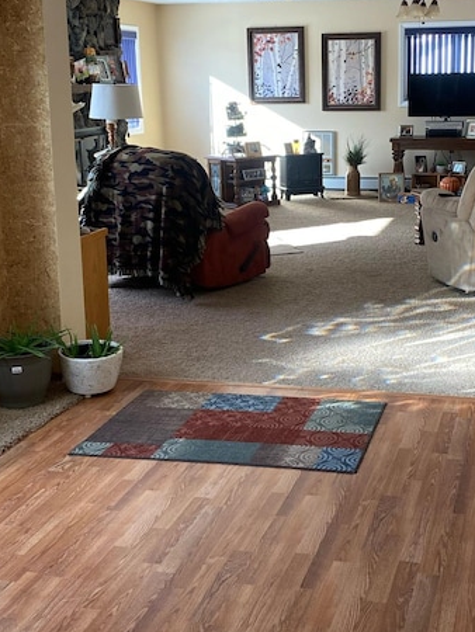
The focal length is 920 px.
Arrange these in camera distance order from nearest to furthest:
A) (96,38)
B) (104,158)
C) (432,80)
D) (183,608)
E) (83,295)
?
(183,608), (83,295), (104,158), (96,38), (432,80)

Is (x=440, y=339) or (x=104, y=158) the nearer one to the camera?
(x=440, y=339)

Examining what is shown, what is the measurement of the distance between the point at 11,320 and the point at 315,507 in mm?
2159

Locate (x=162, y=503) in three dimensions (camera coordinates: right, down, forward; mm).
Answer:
(-272, 689, 3480)

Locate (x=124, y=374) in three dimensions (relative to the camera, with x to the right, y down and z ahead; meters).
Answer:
(-0.59, 0.30, 4.97)

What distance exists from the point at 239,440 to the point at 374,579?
4.04 feet

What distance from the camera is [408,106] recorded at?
33.1 ft

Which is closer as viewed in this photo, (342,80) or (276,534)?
(276,534)

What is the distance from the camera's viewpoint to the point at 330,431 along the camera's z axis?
4030mm

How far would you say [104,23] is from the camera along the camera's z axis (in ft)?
27.7

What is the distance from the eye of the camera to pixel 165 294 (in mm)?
6662

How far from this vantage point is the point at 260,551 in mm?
3090

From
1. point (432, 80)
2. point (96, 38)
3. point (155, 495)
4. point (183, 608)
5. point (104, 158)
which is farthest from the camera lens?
point (432, 80)

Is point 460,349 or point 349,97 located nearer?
point 460,349

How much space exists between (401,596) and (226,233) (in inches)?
162

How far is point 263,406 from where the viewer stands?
14.4 feet

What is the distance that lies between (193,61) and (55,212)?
6.65 metres

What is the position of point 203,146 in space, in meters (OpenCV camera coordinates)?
(-0.41, -2.04, 11.01)

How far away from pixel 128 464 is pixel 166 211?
2808 mm

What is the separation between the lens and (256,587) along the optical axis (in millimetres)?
2875

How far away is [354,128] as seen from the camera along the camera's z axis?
34.5 feet

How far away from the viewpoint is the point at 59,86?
4.57m

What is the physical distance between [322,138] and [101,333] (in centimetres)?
602
